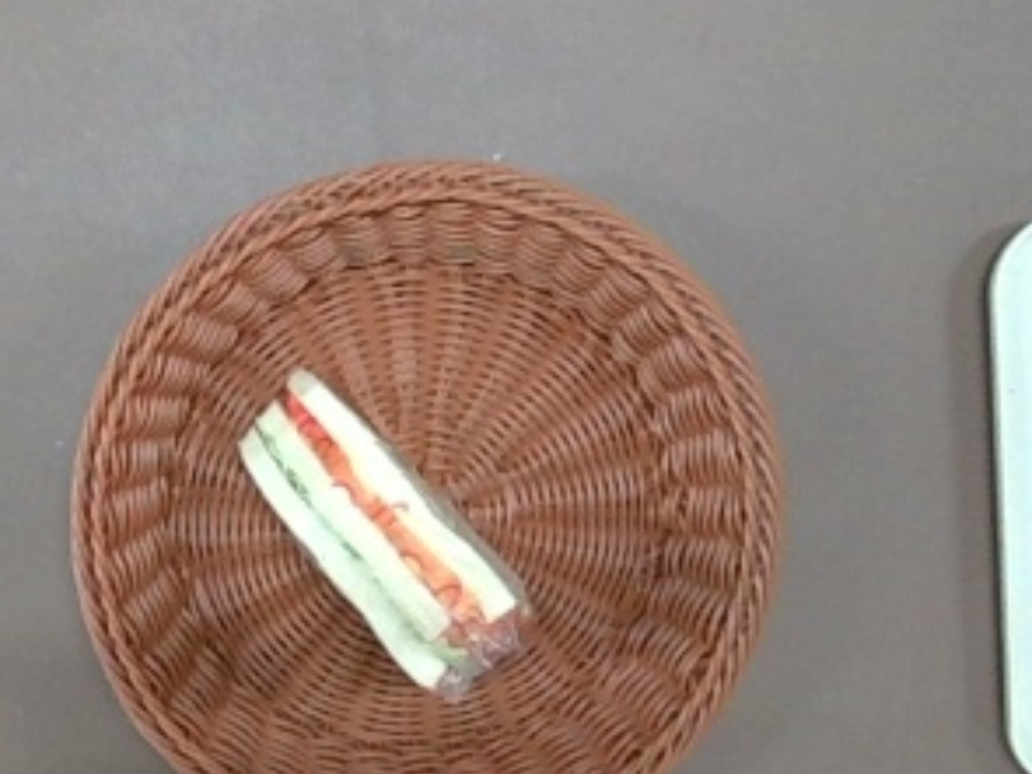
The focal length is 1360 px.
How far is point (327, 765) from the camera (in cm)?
60.2
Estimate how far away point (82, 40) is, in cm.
57.3
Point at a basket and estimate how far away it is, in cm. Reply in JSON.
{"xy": [215, 670], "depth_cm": 60.1}
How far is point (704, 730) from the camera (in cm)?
57.3
